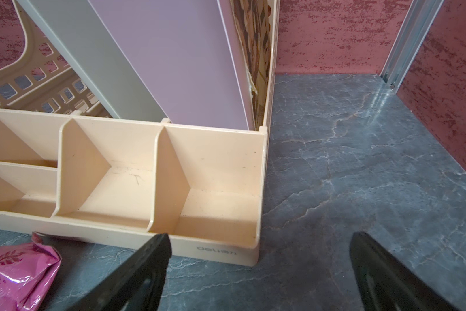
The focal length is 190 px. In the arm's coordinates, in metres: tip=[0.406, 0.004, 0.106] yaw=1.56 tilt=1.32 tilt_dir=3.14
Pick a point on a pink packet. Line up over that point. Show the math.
Pink packet: at (27, 257)
Spot straight below the gripper: (260, 298)
Gap right in the picture ≈ -0.177 m
Gap up in the picture ≈ 0.014 m
Picture right, in the arm's axes = (cos(yaw), sin(yaw)) = (cos(1.56), sin(1.56)) = (0.011, 1.000)
Picture up, in the arm's axes = (-sin(yaw), cos(yaw)) = (-1.000, 0.011)
Move = gap right × picture right + gap up × picture up = -0.177 × (0.011, 1.000) + 0.014 × (-1.000, 0.011) = (-0.016, -0.177) m
Target = tip + move = (0.406, 0.004) + (-0.016, -0.177) = (0.390, -0.173) m
Distance to move = √((-0.016)² + (-0.177)²) = 0.178 m
Lined up before the move (within 0.02 m)? 0.178 ≥ 0.02, so no
